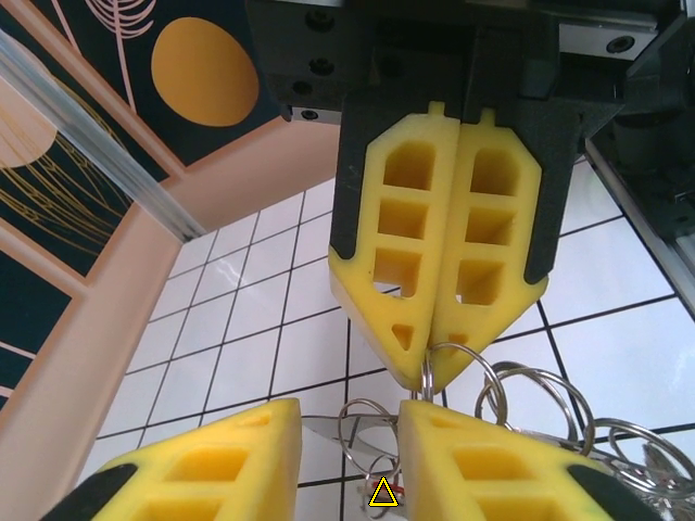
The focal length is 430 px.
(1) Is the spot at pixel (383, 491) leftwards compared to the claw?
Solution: no
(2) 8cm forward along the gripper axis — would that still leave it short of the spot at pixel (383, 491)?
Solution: yes
